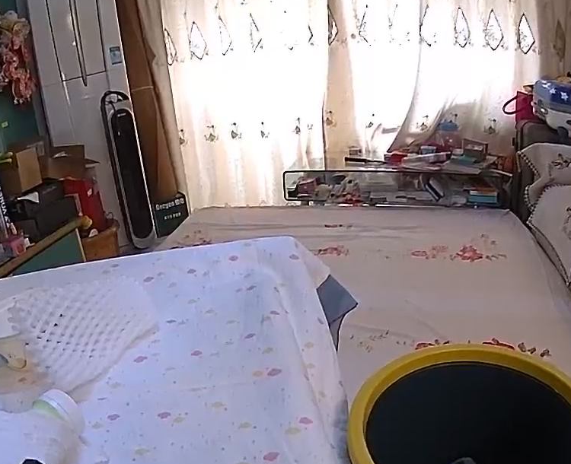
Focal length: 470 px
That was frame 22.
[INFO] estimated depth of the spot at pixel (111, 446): 28.4cm
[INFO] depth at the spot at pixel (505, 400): 41.7cm
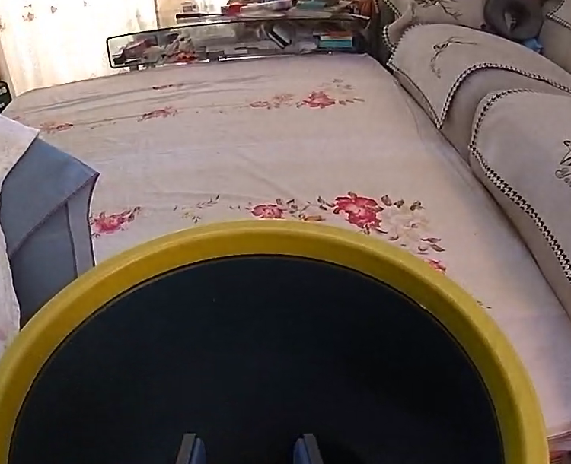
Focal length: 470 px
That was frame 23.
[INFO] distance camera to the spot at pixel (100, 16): 229.0cm
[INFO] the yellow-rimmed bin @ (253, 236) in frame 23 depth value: 24.3cm
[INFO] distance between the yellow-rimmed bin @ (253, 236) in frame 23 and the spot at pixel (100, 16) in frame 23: 259.0cm
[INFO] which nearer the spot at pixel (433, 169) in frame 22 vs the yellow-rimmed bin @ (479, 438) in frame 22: the yellow-rimmed bin @ (479, 438) in frame 22
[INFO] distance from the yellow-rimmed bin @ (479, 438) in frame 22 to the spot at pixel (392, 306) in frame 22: 105.7cm
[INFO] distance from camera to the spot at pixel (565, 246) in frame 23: 77.2cm
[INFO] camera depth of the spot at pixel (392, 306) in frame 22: 148.1cm
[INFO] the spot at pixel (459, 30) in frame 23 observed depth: 148.4cm
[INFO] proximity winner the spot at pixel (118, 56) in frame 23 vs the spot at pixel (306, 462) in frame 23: the spot at pixel (306, 462) in frame 23
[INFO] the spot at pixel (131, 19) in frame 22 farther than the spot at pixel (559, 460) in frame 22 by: 233.0cm
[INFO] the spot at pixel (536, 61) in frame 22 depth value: 241.8cm
